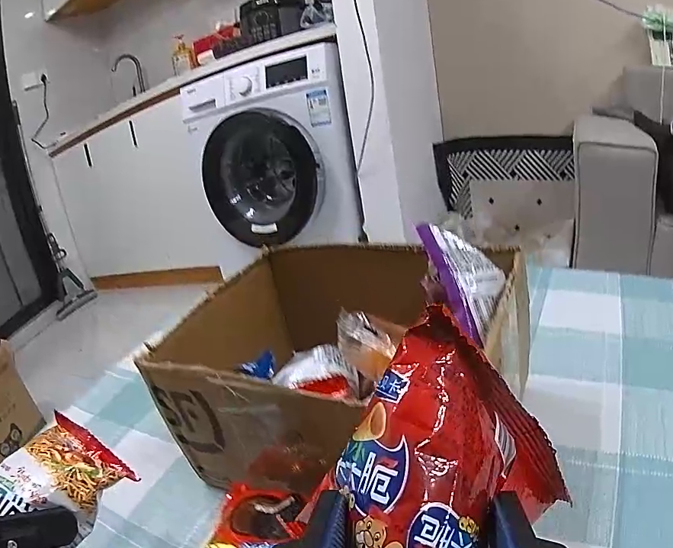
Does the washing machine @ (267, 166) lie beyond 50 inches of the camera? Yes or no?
yes

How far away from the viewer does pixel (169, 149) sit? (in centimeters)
214.5 centimeters

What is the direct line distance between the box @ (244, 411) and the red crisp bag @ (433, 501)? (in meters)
0.168 meters

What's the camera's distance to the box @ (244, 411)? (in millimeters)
247 millimeters

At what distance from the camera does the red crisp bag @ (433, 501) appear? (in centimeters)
9.8 centimeters

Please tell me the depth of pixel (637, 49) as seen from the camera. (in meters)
1.692 meters

